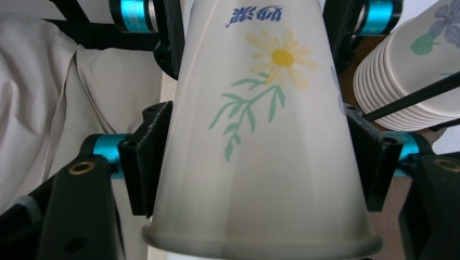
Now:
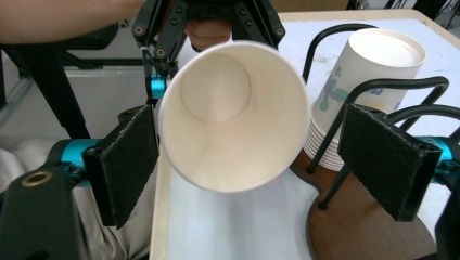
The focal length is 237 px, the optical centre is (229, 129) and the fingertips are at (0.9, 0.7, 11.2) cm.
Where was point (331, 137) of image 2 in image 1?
[417, 100]
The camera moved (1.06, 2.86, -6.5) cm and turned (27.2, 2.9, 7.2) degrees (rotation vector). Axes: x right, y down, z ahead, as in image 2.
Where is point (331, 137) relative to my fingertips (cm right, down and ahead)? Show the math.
Same point in image 1: (417, 100)
Lens distortion: small
With the camera's turn undone = (417, 100) rotated by (-27.2, -2.9, -7.2) degrees = (406, 191)
Shift in x = 406 − 331 = 75 px
Pixels from centre = 406 − 229 = 177 px
Depth = (focal length × move right − pixels from centre × move ahead) ÷ shift = (237 × 1.06 − 177 × (-6.5)) ÷ 75 = (251.22 − (-1150.5)) ÷ 75 = 1401.72 ÷ 75 = 18.7 cm
Right of the camera = (x − centre x) × depth ÷ focal length = (331 − 229) × 18.7 ÷ 237 = 8.0 cm
Down from the camera = (y − centre y) × depth ÷ focal length = (137 − 129) × 18.7 ÷ 237 = 0.6 cm
Offset = (right, down, depth) − fingertips = (8.0, 0.6, 18.7) − (0.9, 0.7, 11.2) = (7.1, -0.1, 7.5) cm
Between the fingers? no
